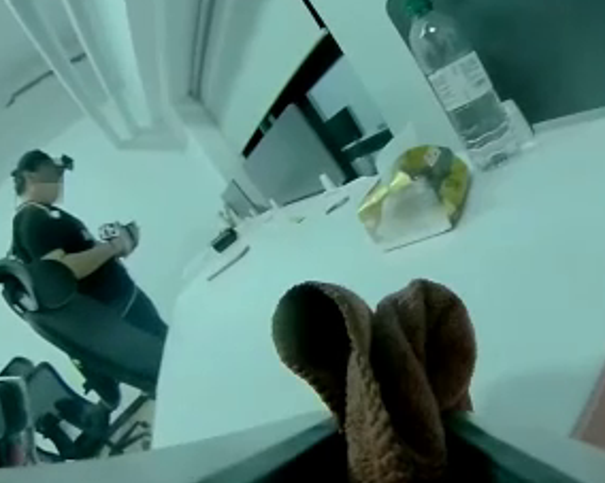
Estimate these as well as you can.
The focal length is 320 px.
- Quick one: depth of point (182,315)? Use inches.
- 34.3 in.
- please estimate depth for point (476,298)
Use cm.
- 18.9 cm.
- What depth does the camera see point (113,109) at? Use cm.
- 236.1 cm.
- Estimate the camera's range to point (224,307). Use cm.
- 62.7 cm.
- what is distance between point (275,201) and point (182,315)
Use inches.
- 27.7 in.
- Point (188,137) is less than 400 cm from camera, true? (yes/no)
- Yes.
